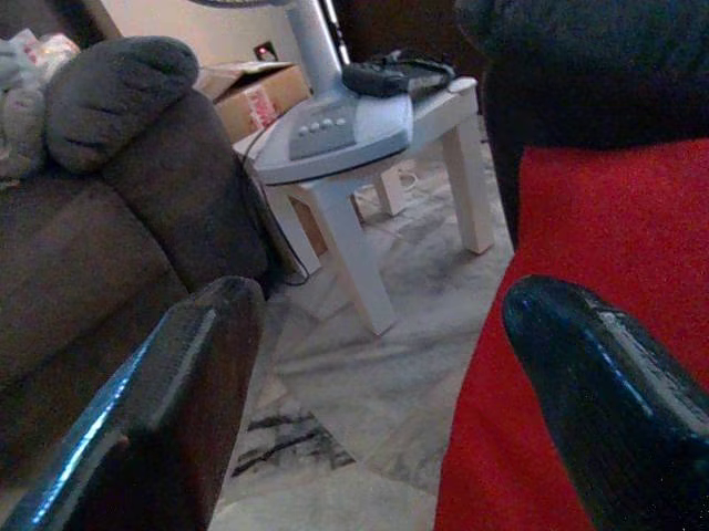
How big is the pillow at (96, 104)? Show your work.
True size ≈ 25.3 cm
Edge pixels: (48, 146), (173, 38)
Apparent size = √((173 - 48)² + (146 - 38)²) = 165 px
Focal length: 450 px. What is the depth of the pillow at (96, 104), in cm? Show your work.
Depth = focal length × true size / apparent size = 450 × 25.3 / 165 = 69.0 cm
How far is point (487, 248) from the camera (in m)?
0.91
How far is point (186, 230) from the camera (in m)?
0.81
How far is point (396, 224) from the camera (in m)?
1.07
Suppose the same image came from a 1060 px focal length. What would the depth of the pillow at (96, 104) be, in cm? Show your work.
Depth = focal length × true size / apparent size = 1060 × 25.3 / 165 = 162.5 cm
